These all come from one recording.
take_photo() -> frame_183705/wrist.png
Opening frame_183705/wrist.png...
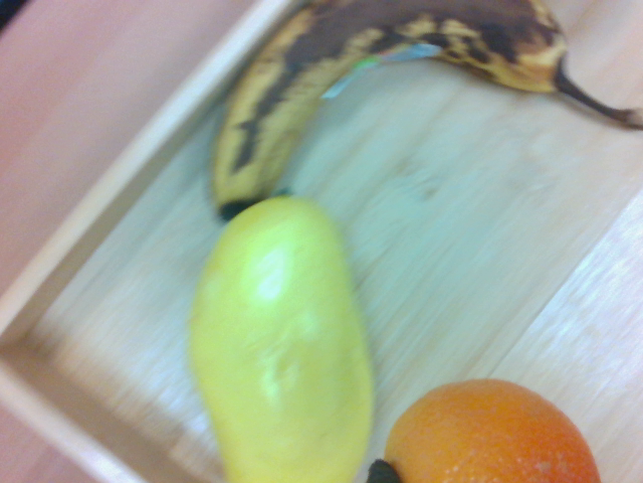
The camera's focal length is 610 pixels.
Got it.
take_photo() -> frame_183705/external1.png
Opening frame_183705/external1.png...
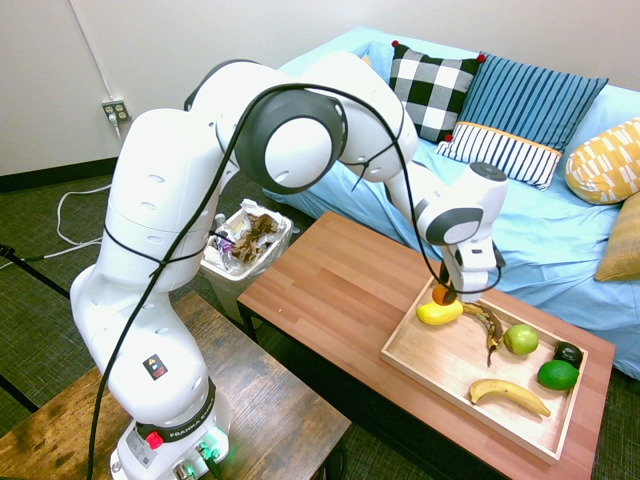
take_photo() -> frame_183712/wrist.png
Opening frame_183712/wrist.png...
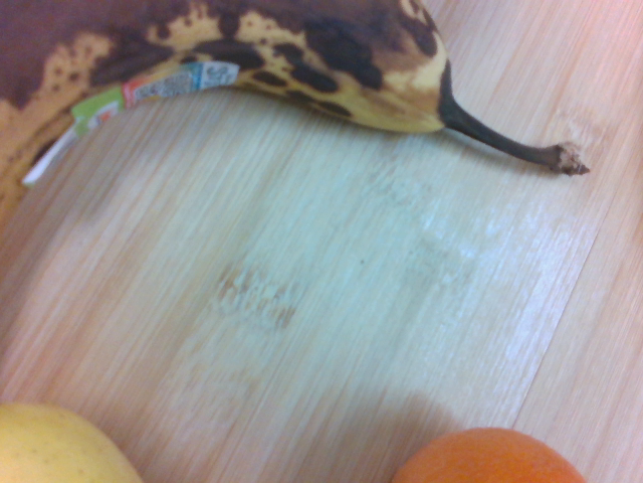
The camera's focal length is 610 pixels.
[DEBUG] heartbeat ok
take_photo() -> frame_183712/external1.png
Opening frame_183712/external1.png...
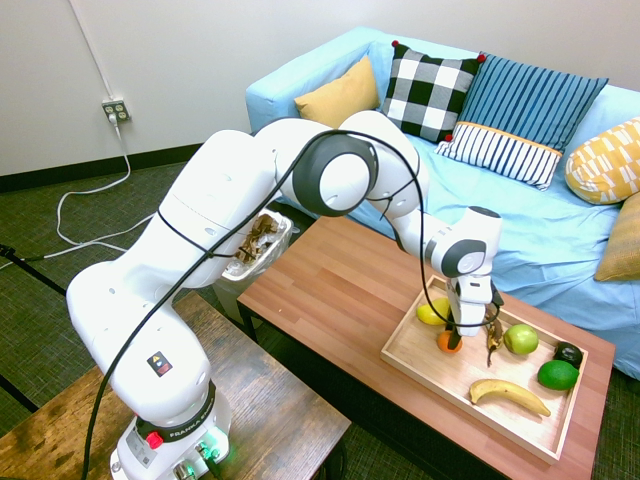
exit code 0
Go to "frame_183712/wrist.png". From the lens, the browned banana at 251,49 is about thirteen centimetres away.
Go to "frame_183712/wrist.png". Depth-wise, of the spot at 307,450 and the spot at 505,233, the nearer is the spot at 307,450.
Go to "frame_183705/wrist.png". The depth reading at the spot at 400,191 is twenty-five centimetres.
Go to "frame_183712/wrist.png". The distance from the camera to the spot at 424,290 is sixteen centimetres.
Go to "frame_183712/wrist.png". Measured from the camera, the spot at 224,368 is fourteen centimetres away.
